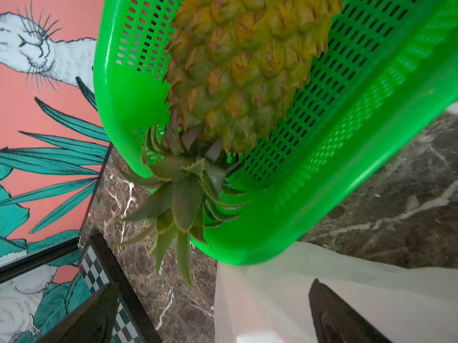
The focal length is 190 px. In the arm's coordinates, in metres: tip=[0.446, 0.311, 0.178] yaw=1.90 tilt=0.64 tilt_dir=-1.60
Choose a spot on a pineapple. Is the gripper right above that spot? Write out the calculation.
Pineapple: pixel (244, 47)
Where the gripper would land: (270, 224)
Gap right in the picture: about -0.016 m
Gap up in the picture: about 0.114 m
Picture right, in the arm's axes = (cos(yaw), sin(yaw)) = (cos(1.90), sin(1.90)) = (-0.323, 0.946)
Picture up, in the arm's axes = (-sin(yaw), cos(yaw)) = (-0.946, -0.323)
Move = gap right * picture right + gap up * picture up = -0.016 * (-0.323, 0.946) + 0.114 * (-0.946, -0.323) = (-0.103, -0.052) m
Goal = tip + move = (0.446, 0.311) + (-0.103, -0.052) = (0.343, 0.259) m
Distance to move = sqrt((-0.103)^2 + (-0.052)^2) = 0.115 m
Lined up (within 0.02 m)? 0.115 >= 0.02, so no
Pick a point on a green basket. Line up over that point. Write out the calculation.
Green basket: pixel (408, 55)
Where the gripper would land: (270, 224)
Gap right in the picture: about 0.068 m
Gap up in the picture: about 0.117 m
Picture right, in the arm's axes = (cos(yaw), sin(yaw)) = (cos(1.90), sin(1.90)) = (-0.323, 0.946)
Picture up, in the arm's axes = (-sin(yaw), cos(yaw)) = (-0.946, -0.323)
Move = gap right * picture right + gap up * picture up = 0.068 * (-0.323, 0.946) + 0.117 * (-0.946, -0.323) = (-0.133, 0.027) m
Goal = tip + move = (0.446, 0.311) + (-0.133, 0.027) = (0.313, 0.338) m
Distance to move = sqrt((-0.133)^2 + 0.027^2) = 0.136 m
Lined up already (within 0.02 m)? 0.136 >= 0.02, so no
